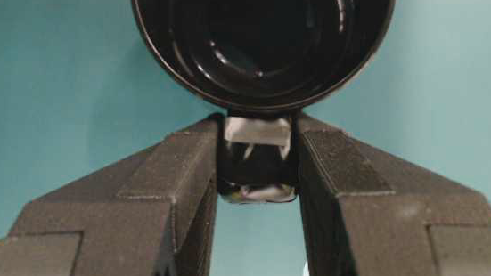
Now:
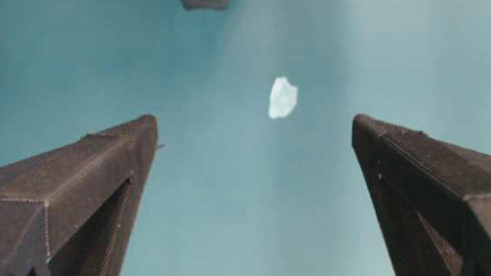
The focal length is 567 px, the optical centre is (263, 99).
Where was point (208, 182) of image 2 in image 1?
out of view
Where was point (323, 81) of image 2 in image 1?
hidden
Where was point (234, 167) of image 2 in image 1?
out of view
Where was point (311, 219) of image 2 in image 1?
out of view
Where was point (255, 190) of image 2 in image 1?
out of view
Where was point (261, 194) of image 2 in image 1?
out of view
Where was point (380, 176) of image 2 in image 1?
on the gripper
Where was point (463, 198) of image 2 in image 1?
on the gripper
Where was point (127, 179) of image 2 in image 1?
on the gripper
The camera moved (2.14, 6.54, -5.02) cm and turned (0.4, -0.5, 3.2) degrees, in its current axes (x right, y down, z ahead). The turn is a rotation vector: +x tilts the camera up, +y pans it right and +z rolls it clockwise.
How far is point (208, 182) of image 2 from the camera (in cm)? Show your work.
In image 1: out of view, so can't triangulate
Estimated depth ≈ 24.5 cm
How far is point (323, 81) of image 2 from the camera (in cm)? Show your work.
In image 1: hidden, so can't triangulate
Estimated depth ≈ 25.0 cm
